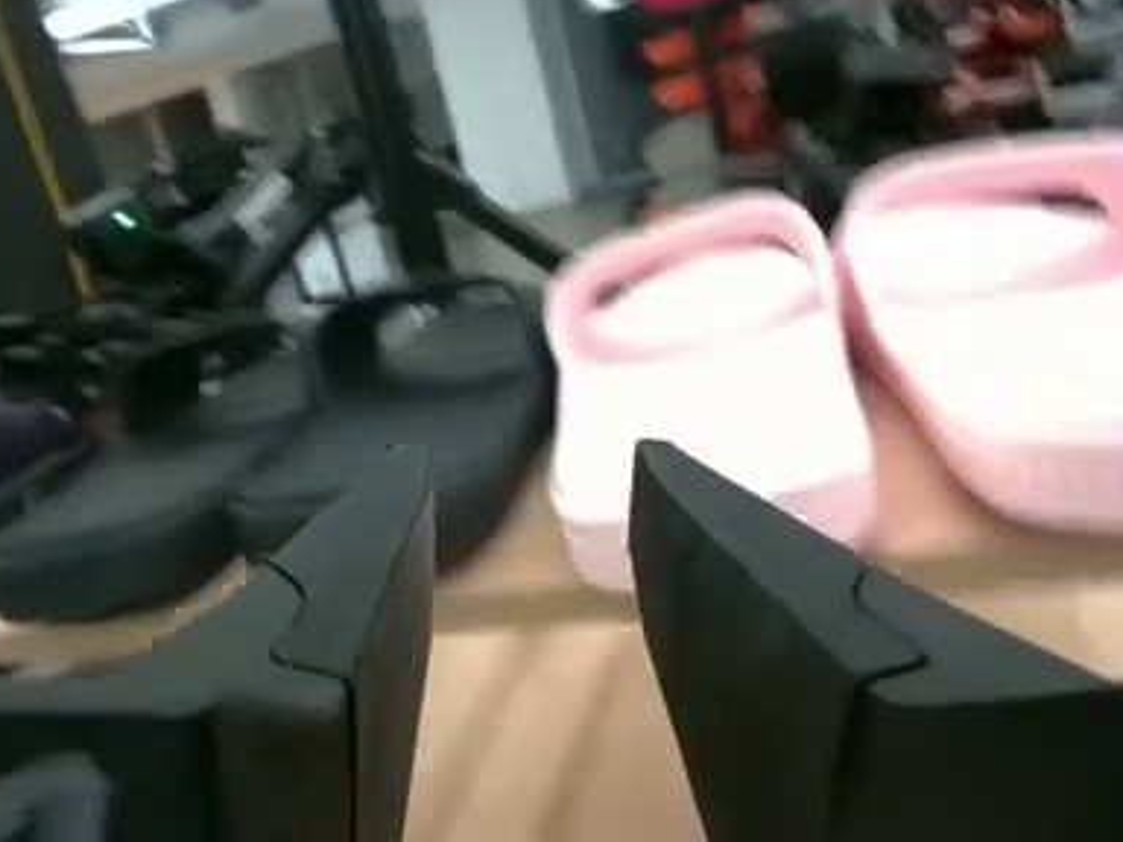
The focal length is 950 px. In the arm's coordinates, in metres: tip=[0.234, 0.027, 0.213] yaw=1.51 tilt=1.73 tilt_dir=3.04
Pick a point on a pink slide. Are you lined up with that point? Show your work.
Pink slide: pixel (688, 314)
Where the gripper would land if lowered vertically: below the picture
Offset right in the picture: about 0.067 m
Offset up in the picture: about 0.215 m
Picture right, in the arm's axes = (cos(yaw), sin(yaw)) = (cos(1.51), sin(1.51)) = (0.061, 0.998)
Picture up, in the arm's axes = (-sin(yaw), cos(yaw)) = (-0.998, 0.061)
Move = offset right * picture right + offset up * picture up = 0.067 * (0.061, 0.998) + 0.215 * (-0.998, 0.061) = (-0.210, 0.080) m
Goal = tip + move = (0.234, 0.027) + (-0.210, 0.080) = (0.024, 0.107) m
Distance to move = sqrt((-0.210)^2 + 0.080^2) = 0.225 m
Lined up (within 0.02 m)? 0.225 >= 0.02, so no
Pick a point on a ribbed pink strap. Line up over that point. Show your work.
Ribbed pink strap: pixel (747, 223)
Where the gripper would land if lowered vertically: below the picture
Offset right in the picture: about 0.095 m
Offset up in the picture: about 0.222 m
Picture right, in the arm's axes = (cos(yaw), sin(yaw)) = (cos(1.51), sin(1.51)) = (0.061, 0.998)
Picture up, in the arm's axes = (-sin(yaw), cos(yaw)) = (-0.998, 0.061)
Move = offset right * picture right + offset up * picture up = 0.095 * (0.061, 0.998) + 0.222 * (-0.998, 0.061) = (-0.216, 0.108) m
Goal = tip + move = (0.234, 0.027) + (-0.216, 0.108) = (0.018, 0.135) m
Distance to move = sqrt((-0.216)^2 + 0.108^2) = 0.241 m
Already lined up (within 0.02 m)? 0.241 >= 0.02, so no
